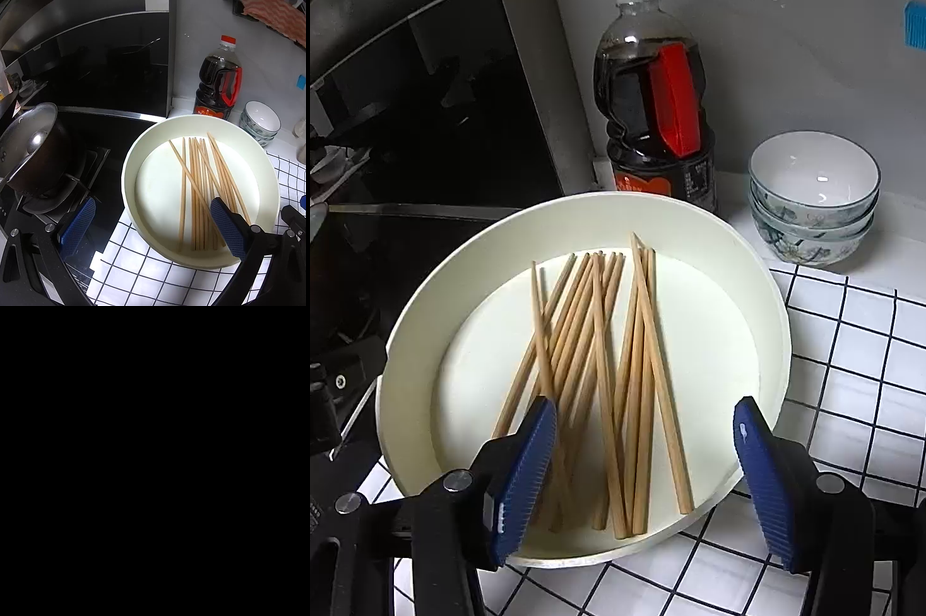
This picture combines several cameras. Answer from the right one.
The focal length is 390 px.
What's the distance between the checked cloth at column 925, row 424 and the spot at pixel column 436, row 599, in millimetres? 316 mm
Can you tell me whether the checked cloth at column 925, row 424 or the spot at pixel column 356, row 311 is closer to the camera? the checked cloth at column 925, row 424
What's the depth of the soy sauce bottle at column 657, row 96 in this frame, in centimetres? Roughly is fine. 28 cm
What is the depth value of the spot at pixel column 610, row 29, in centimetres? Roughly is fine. 26 cm
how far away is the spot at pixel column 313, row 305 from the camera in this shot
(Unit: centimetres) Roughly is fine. 30 cm
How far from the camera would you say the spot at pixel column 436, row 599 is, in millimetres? 46 mm
